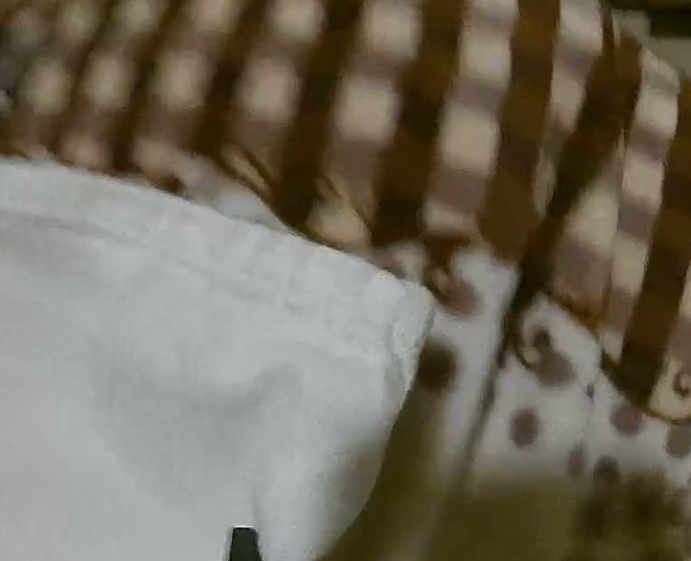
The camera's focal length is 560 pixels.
Operator: Taking 8 centimeters as the threshold, is pixel (10,543) beyond it from the camera?
Robot: yes
Operator: What's the camera's distance to pixel (119,518) (centimetres)? Number only.
Robot: 10.5
Operator: In this picture, how far from the camera is pixel (153,386) (centimetres)? Number only.
Robot: 10.8
Operator: Determine whether pixel (188,499) is located at a distance greater than 6 centimeters from the camera.
Robot: yes
Operator: I want to know how far pixel (125,420) is from the camera. (Unit: centimetres) Number only.
Robot: 10.8
